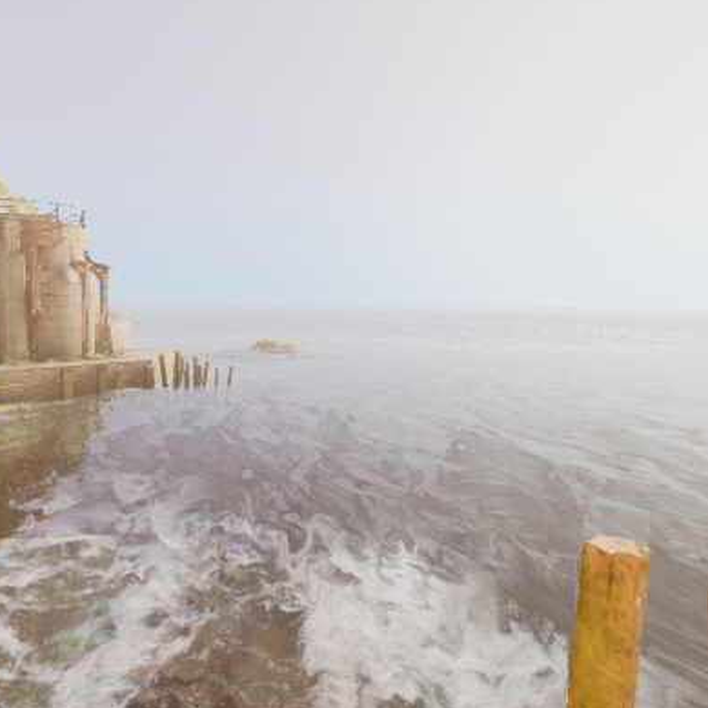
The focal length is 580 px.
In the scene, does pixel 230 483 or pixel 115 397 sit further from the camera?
pixel 115 397

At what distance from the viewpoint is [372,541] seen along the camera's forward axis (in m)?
13.9

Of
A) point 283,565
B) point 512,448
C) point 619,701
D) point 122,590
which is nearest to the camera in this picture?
point 619,701

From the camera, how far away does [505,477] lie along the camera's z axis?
63.7ft

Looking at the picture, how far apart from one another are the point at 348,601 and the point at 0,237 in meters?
25.2

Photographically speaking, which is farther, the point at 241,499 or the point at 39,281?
the point at 39,281

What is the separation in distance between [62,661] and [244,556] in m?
5.34

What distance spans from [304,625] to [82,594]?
141 inches

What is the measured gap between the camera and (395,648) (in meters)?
9.01

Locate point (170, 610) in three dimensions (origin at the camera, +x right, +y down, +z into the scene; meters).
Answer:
(-2.91, 3.97, 9.16)

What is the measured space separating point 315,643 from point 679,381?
44619 millimetres

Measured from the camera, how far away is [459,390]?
38.5 m

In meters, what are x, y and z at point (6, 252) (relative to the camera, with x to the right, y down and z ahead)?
(-16.66, -4.85, 26.06)

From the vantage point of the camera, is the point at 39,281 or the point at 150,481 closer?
the point at 150,481

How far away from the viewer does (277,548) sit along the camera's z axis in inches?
521

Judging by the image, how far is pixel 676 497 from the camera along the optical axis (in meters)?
18.1

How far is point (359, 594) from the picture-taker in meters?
10.8

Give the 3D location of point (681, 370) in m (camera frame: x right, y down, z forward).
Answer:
(28.22, 1.21, 54.11)

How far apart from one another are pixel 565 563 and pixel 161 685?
8978 millimetres

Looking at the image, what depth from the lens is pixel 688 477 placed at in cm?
2020

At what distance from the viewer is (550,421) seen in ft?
95.2

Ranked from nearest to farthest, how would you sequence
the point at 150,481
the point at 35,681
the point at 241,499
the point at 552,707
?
the point at 35,681
the point at 552,707
the point at 241,499
the point at 150,481

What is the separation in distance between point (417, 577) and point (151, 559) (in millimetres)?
5536
